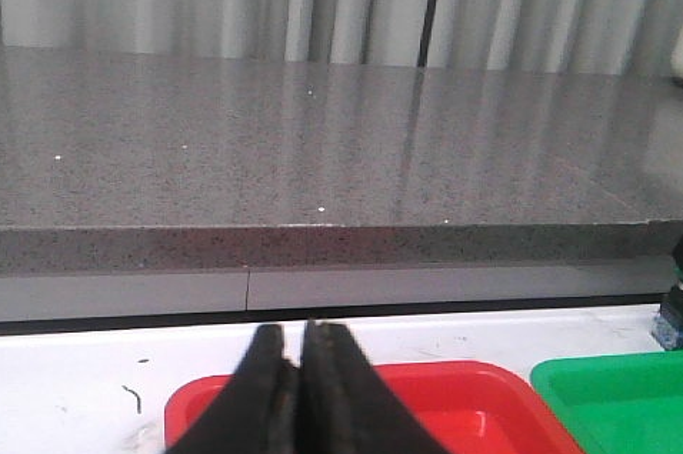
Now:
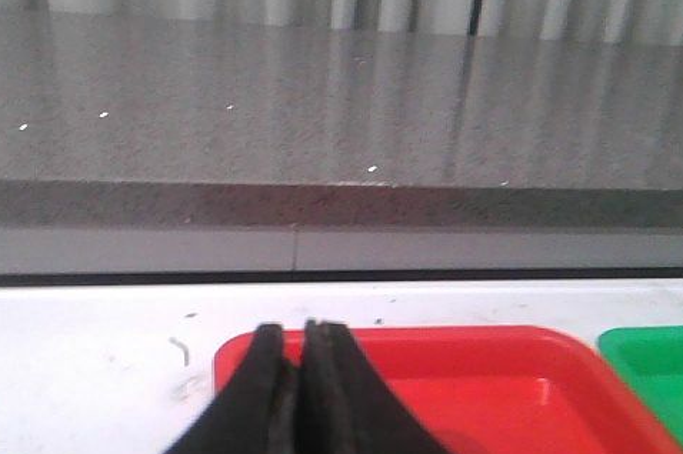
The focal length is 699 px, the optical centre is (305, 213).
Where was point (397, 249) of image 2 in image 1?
[346, 286]
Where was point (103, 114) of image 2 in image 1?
[58, 157]
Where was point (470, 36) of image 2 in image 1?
[420, 68]
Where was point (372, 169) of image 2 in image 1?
[322, 209]
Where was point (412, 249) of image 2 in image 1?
[360, 285]
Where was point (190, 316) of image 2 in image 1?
[143, 361]
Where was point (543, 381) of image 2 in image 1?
[481, 414]
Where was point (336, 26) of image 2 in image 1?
[290, 58]
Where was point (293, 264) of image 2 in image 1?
[245, 305]
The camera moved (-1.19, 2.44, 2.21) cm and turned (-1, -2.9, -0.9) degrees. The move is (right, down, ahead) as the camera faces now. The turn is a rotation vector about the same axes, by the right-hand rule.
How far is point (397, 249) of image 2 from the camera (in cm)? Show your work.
Match in image 1: (346, 286)
Lens distortion: small
Without the rotation = (346, 286) rotated by (1, 2.9, 0.9) degrees = (380, 275)
Disparity in y = 275 - 249 = 26 px
Pixels from centre = 275 - 213 = 62 px
Depth = (focal length · move down - pixels from centre · move ahead) / disparity = (699 · 2.44 - 62 · 2.21) / 26 = (1705.56 - 137.02) / 26 = 1568.54 / 26 = 60.3 cm
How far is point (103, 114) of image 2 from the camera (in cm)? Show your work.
Match in image 1: (58, 157)
Lens distortion: small
Without the rotation = (58, 157) rotated by (1, 2.9, 0.9) degrees = (98, 142)
Disparity in y = 142 - 114 = 28 px
Pixels from centre = 142 - 213 = -71 px
Depth = (focal length · move down - pixels from centre · move ahead) / disparity = (699 · 2.44 - (-71) · 2.21) / 28 = (1705.56 - (-156.91)) / 28 = 1862.47 / 28 = 66.5 cm
